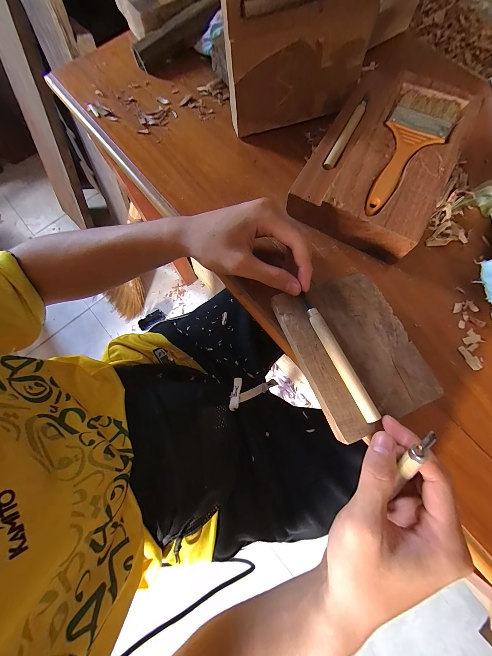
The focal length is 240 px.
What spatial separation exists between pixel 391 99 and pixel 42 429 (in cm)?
52.5

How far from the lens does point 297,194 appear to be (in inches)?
10.63

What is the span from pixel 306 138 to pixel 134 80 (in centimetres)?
30.2

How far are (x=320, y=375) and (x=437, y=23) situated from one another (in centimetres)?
80.6

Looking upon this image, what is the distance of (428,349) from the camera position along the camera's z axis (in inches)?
10.03

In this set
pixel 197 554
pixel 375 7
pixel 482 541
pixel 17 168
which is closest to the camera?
pixel 482 541

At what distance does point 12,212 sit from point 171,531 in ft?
5.397

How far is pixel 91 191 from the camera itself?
119.1 centimetres

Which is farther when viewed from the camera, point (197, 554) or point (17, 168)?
point (17, 168)

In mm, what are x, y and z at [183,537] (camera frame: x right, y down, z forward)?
(-84, 281, 321)

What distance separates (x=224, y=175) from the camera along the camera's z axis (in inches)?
12.57

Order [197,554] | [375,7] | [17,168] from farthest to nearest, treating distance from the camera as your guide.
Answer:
[17,168]
[197,554]
[375,7]

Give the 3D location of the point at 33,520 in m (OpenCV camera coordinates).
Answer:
(-0.165, 0.150, 0.186)

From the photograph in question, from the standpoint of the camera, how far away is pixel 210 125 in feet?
1.117

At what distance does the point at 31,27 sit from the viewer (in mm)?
558

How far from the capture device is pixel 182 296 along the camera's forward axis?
1043 mm

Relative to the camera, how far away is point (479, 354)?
0.250 m

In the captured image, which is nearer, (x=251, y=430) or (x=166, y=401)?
(x=166, y=401)

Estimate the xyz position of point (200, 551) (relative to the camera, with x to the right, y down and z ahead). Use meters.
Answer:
(-0.062, 0.306, 0.327)

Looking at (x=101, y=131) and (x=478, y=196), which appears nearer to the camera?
(x=478, y=196)

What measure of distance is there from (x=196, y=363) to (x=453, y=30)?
85.3cm

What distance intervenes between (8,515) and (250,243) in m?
0.285

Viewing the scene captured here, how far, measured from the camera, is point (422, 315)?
0.266m
